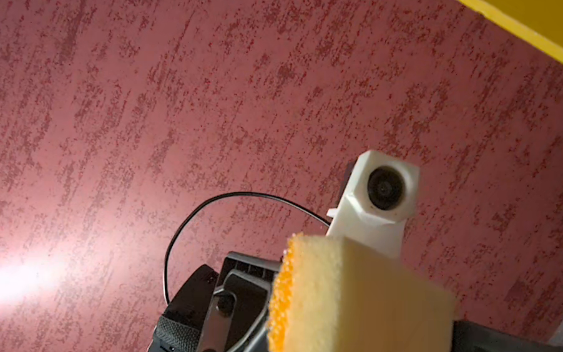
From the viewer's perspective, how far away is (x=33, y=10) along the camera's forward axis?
2.275 ft

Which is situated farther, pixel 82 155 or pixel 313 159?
pixel 82 155

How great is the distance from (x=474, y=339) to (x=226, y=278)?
11.6 cm

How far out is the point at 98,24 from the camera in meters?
0.674

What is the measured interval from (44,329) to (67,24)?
0.454 m

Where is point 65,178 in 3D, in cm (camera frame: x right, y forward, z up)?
(-33.3, 69.2, -0.9)

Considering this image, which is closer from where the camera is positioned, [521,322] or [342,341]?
[342,341]

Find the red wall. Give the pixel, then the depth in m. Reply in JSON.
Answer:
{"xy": [17, 280], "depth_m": 0.714}

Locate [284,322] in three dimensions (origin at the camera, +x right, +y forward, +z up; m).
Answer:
(0.001, 0.087, -0.029)

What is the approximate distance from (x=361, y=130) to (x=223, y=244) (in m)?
0.260

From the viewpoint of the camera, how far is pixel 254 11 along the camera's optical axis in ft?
2.063

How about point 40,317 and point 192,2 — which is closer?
point 192,2

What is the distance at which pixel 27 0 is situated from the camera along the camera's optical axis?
695 mm

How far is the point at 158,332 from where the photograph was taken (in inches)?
10.44

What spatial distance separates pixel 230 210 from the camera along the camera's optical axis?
640 mm

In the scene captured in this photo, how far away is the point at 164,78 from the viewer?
2.155 ft

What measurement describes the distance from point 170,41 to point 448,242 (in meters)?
0.486

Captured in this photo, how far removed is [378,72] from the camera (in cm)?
59.6
